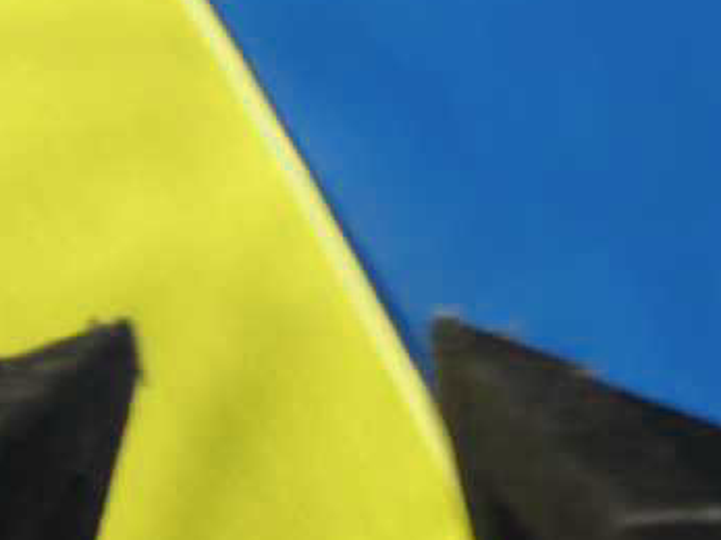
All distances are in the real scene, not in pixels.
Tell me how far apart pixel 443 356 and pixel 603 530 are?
0.173ft

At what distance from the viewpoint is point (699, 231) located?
326 mm

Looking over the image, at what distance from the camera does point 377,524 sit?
0.291 meters

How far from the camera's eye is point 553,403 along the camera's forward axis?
0.372ft

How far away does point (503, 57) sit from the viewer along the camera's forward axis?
0.344 m

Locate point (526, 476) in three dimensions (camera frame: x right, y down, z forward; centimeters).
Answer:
(1.3, 1.6, 10.8)

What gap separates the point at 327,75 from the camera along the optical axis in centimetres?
33.7

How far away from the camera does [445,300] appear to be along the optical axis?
1.028 ft

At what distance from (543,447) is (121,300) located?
8.43 inches

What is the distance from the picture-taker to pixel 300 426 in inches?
11.75

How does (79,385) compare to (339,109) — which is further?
(339,109)

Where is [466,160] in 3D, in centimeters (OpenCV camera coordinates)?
(2.6, -2.6, 32.9)

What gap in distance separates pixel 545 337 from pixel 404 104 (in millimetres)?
69

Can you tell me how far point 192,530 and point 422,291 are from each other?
0.077 m

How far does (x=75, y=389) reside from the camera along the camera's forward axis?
12.3 cm

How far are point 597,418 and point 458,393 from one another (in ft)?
0.080

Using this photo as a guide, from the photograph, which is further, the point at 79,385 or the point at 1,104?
the point at 1,104

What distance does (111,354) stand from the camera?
0.141 metres

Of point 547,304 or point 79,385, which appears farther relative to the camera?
point 547,304

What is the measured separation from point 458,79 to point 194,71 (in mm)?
66

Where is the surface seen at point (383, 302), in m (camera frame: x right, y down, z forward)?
(0.005, 0.007, 0.313)
